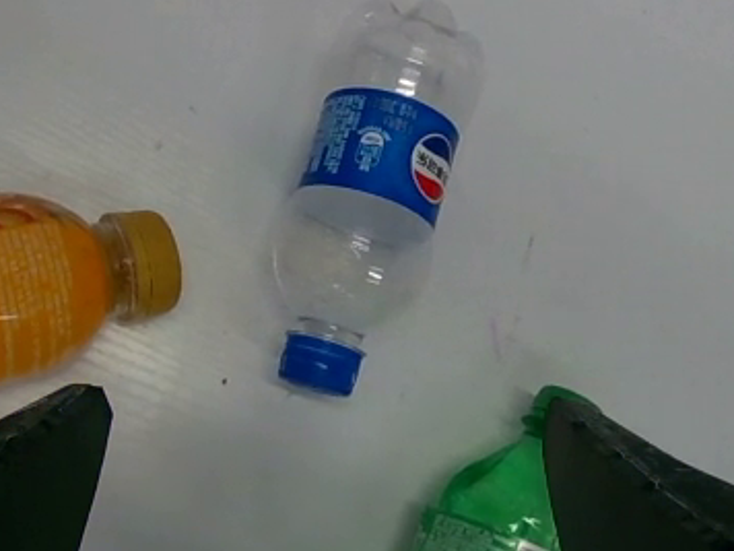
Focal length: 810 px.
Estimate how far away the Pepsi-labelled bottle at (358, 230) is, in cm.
31.8
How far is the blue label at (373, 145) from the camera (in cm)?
31.1
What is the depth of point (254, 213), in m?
0.338
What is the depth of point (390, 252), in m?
0.306
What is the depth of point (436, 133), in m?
0.306
